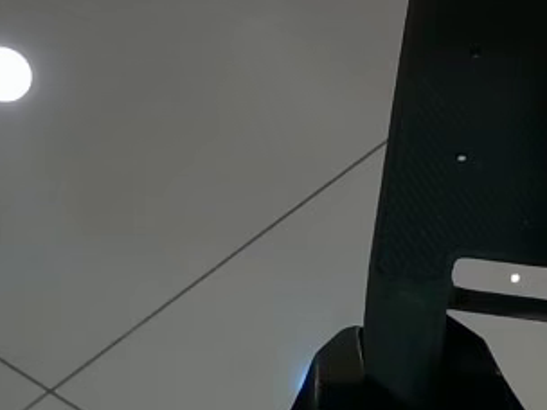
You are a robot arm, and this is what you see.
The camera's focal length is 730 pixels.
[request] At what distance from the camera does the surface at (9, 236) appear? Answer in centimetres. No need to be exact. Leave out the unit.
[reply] 69
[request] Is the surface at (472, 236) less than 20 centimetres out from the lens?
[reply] yes
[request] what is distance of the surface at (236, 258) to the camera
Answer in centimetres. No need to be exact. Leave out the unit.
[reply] 75
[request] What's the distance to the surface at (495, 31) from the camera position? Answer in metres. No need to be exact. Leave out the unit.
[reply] 0.09
